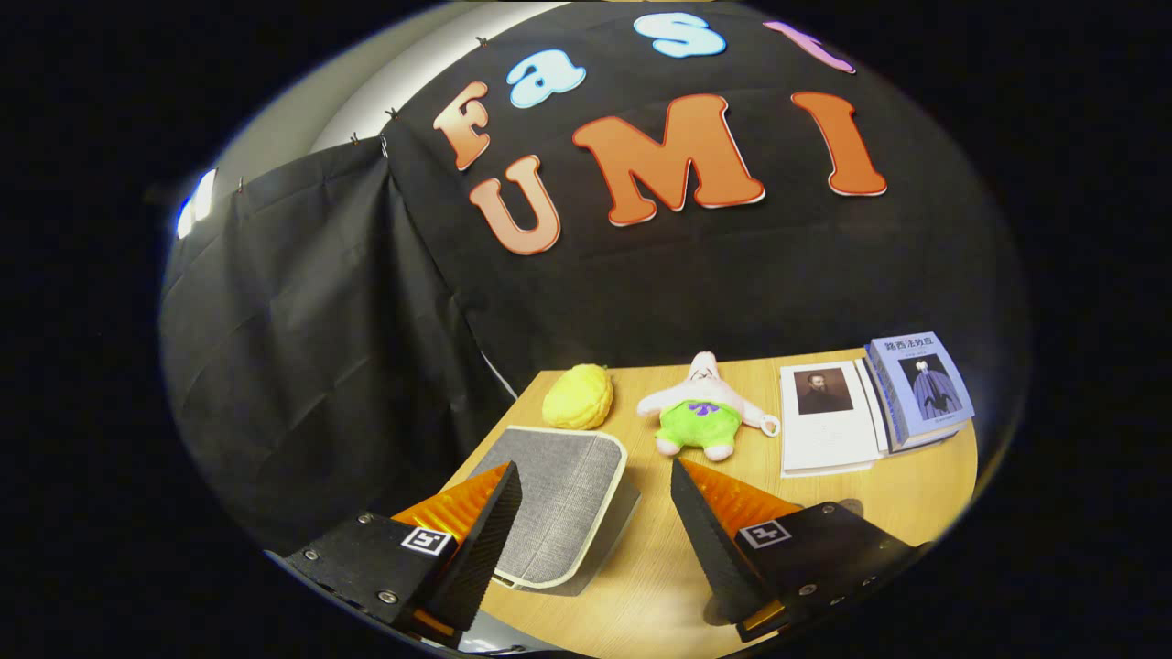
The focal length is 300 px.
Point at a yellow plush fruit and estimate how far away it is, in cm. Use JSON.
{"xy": [578, 396], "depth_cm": 62.5}
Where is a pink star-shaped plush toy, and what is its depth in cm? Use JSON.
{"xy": [703, 407], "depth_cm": 46.3}
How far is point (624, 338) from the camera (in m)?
0.91
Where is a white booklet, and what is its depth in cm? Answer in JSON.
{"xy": [827, 418], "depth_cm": 39.6}
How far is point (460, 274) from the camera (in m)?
1.05
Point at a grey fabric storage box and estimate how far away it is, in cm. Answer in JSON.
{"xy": [560, 499], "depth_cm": 32.2}
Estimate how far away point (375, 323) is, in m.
0.83
